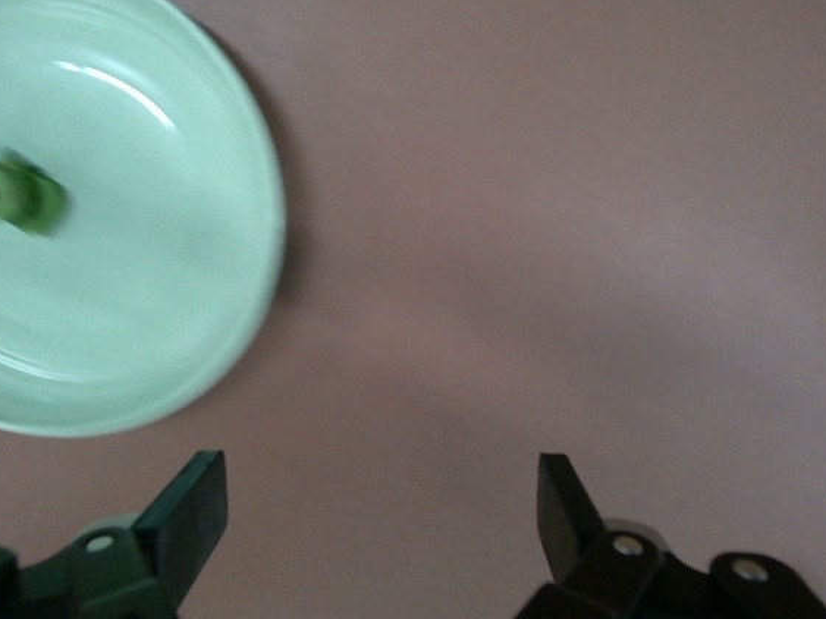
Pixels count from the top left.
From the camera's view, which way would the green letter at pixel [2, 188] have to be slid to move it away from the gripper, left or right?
left

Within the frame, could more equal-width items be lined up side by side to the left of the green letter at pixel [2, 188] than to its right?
no

